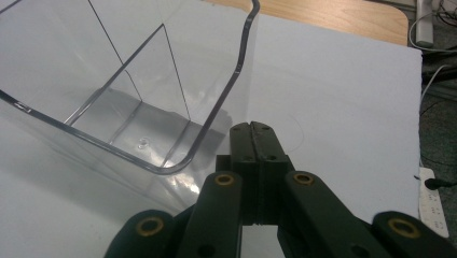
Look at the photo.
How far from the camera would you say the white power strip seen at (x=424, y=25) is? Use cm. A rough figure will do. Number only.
114
